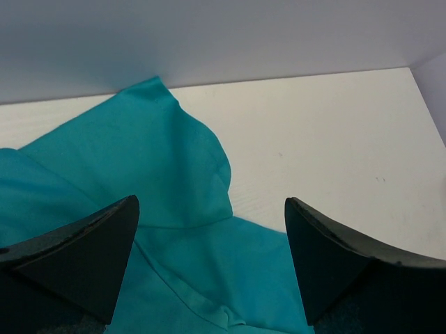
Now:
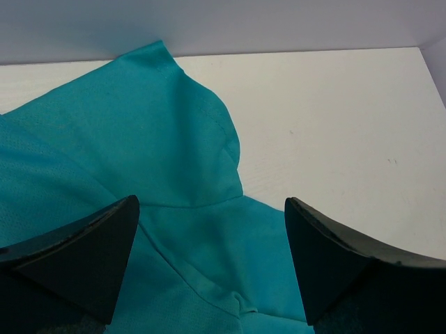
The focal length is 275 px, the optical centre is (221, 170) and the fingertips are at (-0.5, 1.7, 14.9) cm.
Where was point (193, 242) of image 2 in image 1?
[186, 261]
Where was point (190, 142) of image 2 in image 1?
[184, 169]
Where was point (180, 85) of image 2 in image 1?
[175, 115]
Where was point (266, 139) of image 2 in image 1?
[257, 162]
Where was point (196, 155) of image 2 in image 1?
[189, 180]
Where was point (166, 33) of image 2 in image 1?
[163, 68]
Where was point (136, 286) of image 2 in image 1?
[133, 301]
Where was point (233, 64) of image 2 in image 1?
[226, 93]
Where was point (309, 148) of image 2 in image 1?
[298, 169]
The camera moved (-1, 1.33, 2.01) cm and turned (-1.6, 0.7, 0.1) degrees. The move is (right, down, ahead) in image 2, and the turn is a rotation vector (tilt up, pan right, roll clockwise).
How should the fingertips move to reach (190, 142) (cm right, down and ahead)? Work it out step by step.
Same point in image 1: (184, 169)
Lens distortion: small
Corrected for the turn = (184, 169) rotated by (1.6, -0.7, -0.1) degrees = (181, 161)
Disparity in y = 161 - 142 = 19 px
Pixels from centre = 161 - 170 = -9 px
Depth = (focal length · move down - pixels from centre · move ahead) / disparity = (275 · 1.33 - (-9) · 2.01) / 19 = (365.75 - (-18.09)) / 19 = 383.84 / 19 = 20.2 cm
Right of the camera = (x - centre x) · depth / focal length = (190 - 221) · 20.2 / 275 = -2.3 cm
Down from the camera = (y - centre y) · depth / focal length = (142 - 170) · 20.2 / 275 = -2.1 cm
From the fingertips = (right, down, depth) - fingertips = (-2.3, -2.1, 20.2) - (-0.5, 1.7, 14.9) = (-1.8, -3.8, 5.3) cm
Would the fingertips close on that exact spot? no
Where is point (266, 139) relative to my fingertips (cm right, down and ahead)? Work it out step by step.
Same point in image 1: (257, 162)
Lens distortion: small
Corrected for the turn = (257, 162) rotated by (1.6, -0.7, -0.1) degrees = (254, 154)
Disparity in y = 154 - 139 = 15 px
Pixels from centre = 154 - 170 = -16 px
Depth = (focal length · move down - pixels from centre · move ahead) / disparity = (275 · 1.33 - (-16) · 2.01) / 15 = (365.75 - (-32.16)) / 15 = 397.91 / 15 = 26.5 cm
Right of the camera = (x - centre x) · depth / focal length = (266 - 221) · 26.5 / 275 = 4.3 cm
Down from the camera = (y - centre y) · depth / focal length = (139 - 170) · 26.5 / 275 = -3.0 cm
From the fingertips = (right, down, depth) - fingertips = (4.3, -3.0, 26.5) - (-0.5, 1.7, 14.9) = (4.8, -4.7, 11.6) cm
Would the fingertips close on that exact spot? no
